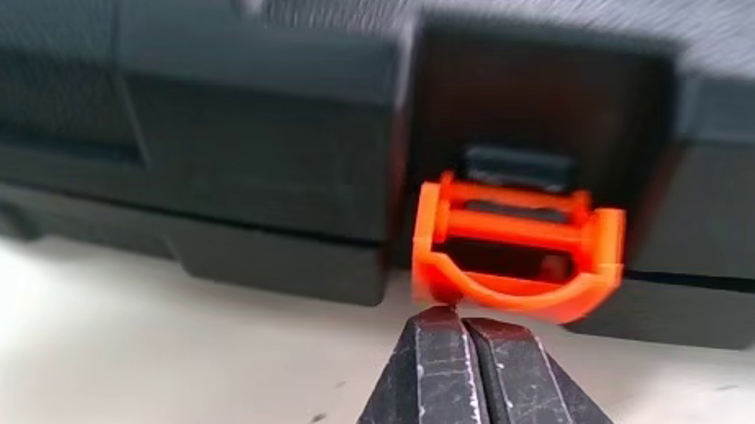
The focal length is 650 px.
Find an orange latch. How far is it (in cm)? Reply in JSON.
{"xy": [521, 243], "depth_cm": 9.0}
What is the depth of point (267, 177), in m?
0.092
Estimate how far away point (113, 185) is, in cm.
10.2
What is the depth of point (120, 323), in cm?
12.4
